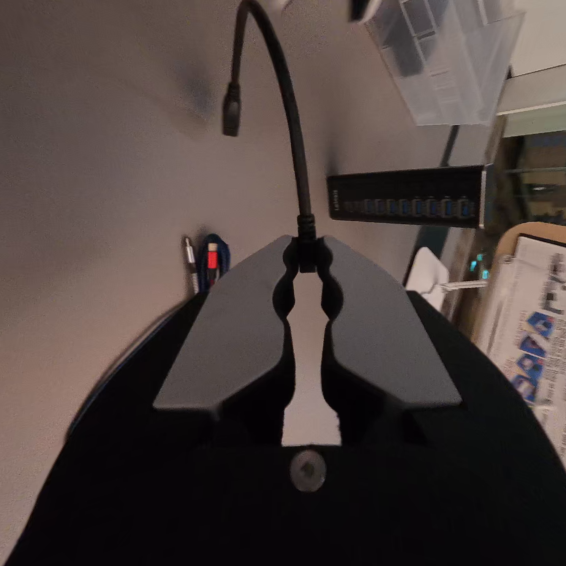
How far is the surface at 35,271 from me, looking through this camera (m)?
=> The camera is 0.201m from the surface at 35,271.
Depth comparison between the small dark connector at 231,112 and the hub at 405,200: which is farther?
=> The hub is the farther one.
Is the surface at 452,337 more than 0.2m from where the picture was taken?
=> nope
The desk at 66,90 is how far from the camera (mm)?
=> 188mm, roughly.
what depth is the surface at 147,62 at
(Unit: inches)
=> The depth is 8.2in.
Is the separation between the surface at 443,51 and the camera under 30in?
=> yep
